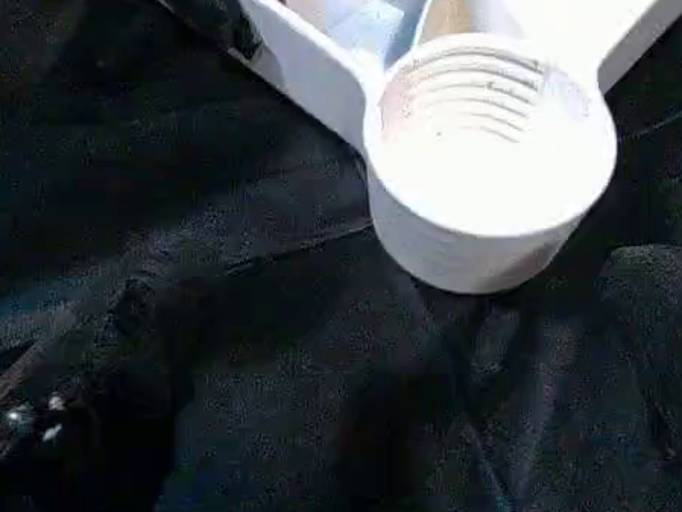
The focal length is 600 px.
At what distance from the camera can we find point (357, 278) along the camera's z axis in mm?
150

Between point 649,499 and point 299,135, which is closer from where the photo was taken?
point 649,499

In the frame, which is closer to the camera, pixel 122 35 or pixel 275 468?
pixel 275 468

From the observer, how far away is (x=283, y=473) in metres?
0.13

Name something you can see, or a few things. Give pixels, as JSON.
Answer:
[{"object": "socket", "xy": [488, 154]}]

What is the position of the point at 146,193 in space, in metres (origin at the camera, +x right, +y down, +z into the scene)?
(-0.052, -0.017, 0.164)

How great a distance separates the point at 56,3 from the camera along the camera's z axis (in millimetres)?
201

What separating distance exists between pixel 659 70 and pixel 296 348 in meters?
0.13

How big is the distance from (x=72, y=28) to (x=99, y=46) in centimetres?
1.4

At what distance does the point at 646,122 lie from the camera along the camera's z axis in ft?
0.54

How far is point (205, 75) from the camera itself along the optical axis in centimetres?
18.3

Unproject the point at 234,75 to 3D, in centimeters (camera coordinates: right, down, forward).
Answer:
(-3.2, -5.5, 18.3)

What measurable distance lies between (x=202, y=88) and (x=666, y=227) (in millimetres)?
135

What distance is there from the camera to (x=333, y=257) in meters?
0.15

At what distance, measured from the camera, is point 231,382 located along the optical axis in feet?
0.46

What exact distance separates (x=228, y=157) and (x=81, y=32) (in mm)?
73

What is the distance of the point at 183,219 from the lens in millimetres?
159
